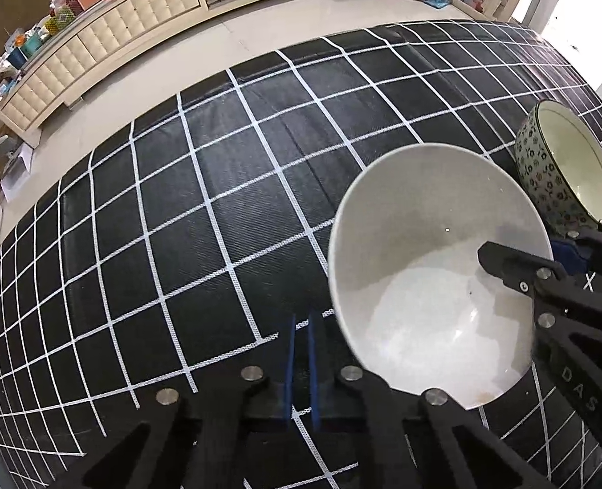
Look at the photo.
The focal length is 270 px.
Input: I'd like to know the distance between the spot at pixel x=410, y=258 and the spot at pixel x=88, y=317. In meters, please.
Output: I'd say 0.225 meters.
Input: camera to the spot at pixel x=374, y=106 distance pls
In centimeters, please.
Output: The camera is 18.5 centimeters from the spot at pixel x=374, y=106.
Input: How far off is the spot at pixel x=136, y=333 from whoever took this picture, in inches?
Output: Depth: 5.9 inches.
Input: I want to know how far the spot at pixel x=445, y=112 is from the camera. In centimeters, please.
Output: About 18.1 centimeters from the camera.
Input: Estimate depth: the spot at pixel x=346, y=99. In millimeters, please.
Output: The depth is 188 millimeters.
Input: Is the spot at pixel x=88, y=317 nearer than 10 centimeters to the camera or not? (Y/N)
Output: N.
